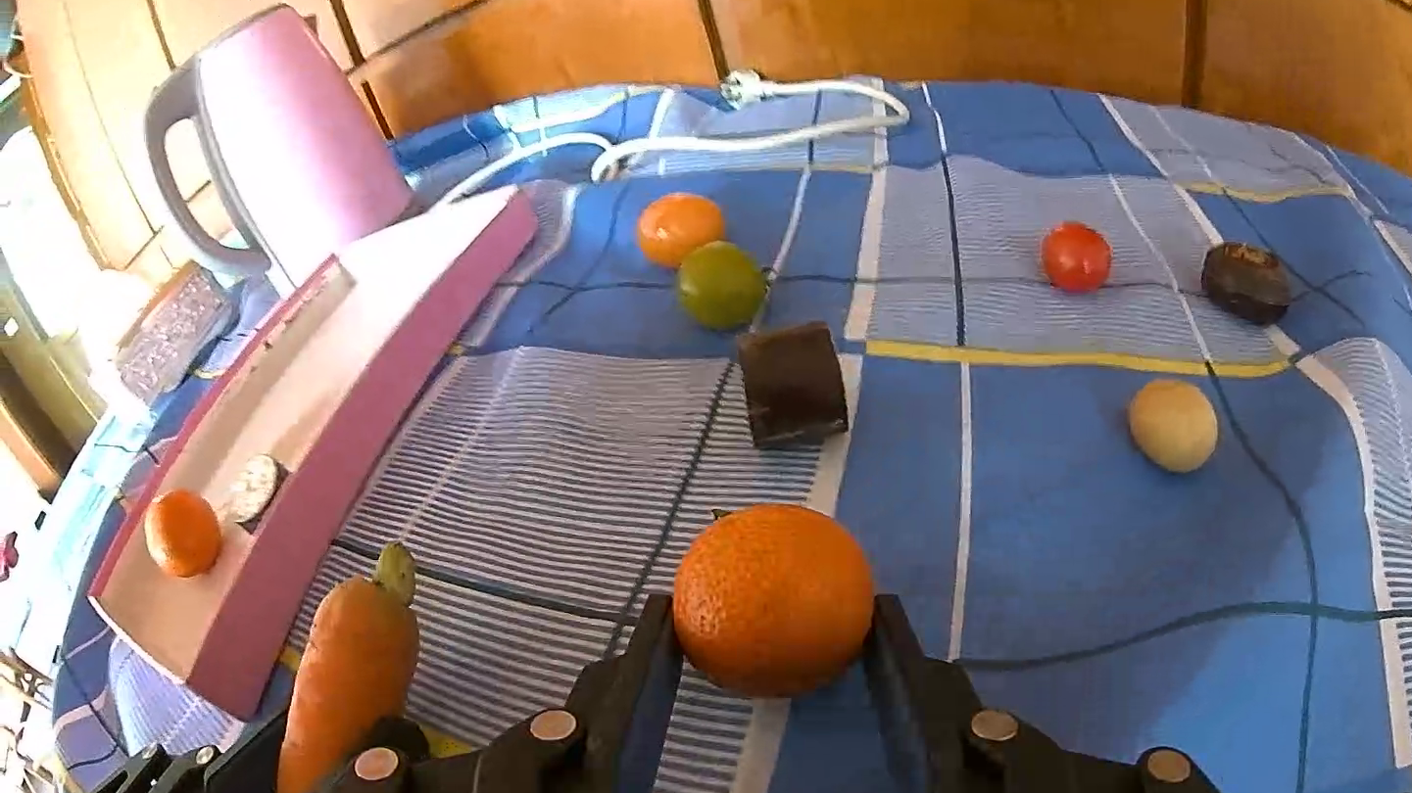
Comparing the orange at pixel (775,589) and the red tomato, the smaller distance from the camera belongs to the orange.
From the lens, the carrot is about 112 millimetres away.
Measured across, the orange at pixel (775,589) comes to 37 millimetres.
